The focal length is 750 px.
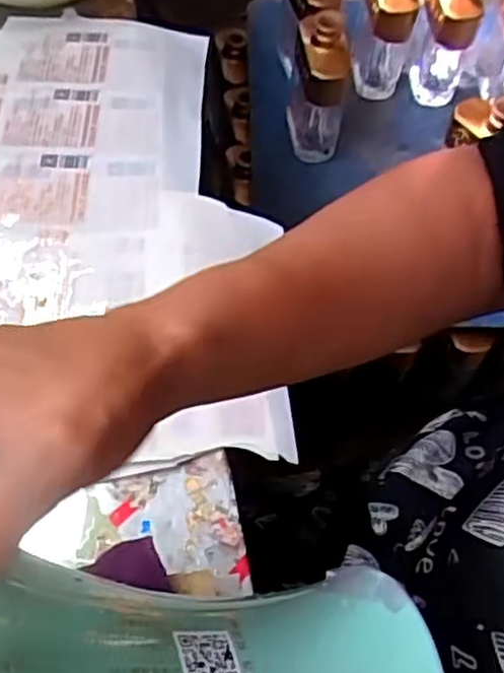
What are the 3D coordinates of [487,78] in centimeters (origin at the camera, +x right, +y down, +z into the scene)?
(32.3, -35.3, 110.6)

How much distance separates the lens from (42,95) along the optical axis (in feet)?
1.922

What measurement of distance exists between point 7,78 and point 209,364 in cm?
42.6

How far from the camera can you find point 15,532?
0.627 feet

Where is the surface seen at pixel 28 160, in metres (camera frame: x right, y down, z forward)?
(-0.163, -0.127, 0.550)

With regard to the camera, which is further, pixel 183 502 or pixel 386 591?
pixel 183 502

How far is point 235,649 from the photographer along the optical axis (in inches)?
10.20

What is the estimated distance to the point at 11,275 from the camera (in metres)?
0.503

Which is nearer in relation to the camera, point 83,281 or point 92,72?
point 83,281

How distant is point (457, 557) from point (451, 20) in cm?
79.5

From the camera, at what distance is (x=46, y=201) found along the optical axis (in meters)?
0.535

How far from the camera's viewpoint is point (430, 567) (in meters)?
0.424

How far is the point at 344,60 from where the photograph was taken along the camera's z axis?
95.3 centimetres

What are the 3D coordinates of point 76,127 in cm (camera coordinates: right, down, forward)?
(-13.3, -15.6, 57.3)

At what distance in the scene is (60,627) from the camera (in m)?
0.230

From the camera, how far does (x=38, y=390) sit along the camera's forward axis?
20.9 cm

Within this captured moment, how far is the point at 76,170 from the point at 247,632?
0.383 metres

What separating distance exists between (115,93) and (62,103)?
0.134 feet

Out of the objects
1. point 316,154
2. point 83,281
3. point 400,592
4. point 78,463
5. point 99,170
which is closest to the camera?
point 78,463

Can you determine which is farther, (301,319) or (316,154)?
(316,154)

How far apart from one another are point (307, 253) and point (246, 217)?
0.251 meters

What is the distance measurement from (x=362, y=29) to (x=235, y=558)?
89.1 centimetres

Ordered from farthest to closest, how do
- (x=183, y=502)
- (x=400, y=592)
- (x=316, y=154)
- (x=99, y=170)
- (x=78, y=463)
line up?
(x=316, y=154), (x=99, y=170), (x=183, y=502), (x=400, y=592), (x=78, y=463)
